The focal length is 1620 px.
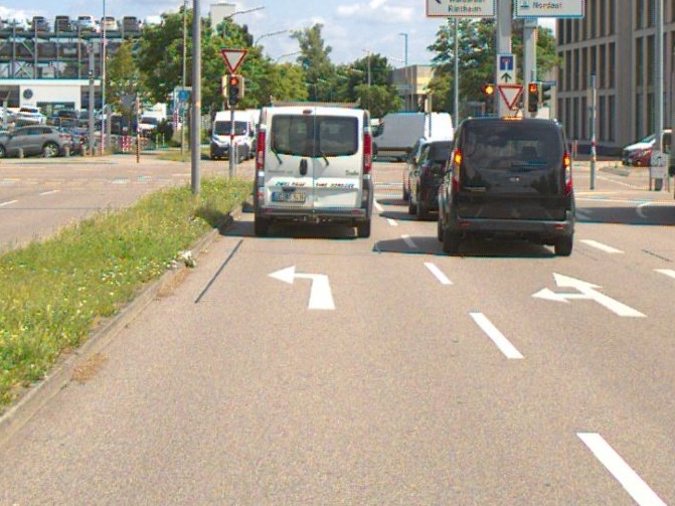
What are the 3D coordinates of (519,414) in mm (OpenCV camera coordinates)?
(1013, 859, 9128)

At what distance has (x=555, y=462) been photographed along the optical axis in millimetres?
7783

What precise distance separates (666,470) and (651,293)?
9.63 metres

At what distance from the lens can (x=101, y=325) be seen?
39.4ft

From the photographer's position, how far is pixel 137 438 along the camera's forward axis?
832 cm

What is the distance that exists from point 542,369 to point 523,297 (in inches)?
208

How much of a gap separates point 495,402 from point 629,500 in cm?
261

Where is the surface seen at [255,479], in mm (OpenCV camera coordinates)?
(-368, 964, 7371)

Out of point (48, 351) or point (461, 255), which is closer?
point (48, 351)

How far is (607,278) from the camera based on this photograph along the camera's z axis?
19.1m

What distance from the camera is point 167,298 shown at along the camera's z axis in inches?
608

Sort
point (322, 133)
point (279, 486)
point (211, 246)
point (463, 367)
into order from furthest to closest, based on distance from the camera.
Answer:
point (322, 133), point (211, 246), point (463, 367), point (279, 486)

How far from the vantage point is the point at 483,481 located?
24.2 ft

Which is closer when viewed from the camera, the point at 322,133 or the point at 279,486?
the point at 279,486

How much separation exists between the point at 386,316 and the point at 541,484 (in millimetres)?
7123

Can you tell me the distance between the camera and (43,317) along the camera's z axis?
35.1 ft

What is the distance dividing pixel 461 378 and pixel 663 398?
1403mm

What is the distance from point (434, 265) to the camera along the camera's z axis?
2038 centimetres

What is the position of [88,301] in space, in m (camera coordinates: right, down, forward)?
(-1.95, 0.36, 12.77)

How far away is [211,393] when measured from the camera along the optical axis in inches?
386

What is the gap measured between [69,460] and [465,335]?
5.76 metres

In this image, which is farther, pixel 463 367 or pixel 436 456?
pixel 463 367

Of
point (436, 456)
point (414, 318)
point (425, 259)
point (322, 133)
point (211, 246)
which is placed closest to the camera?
point (436, 456)
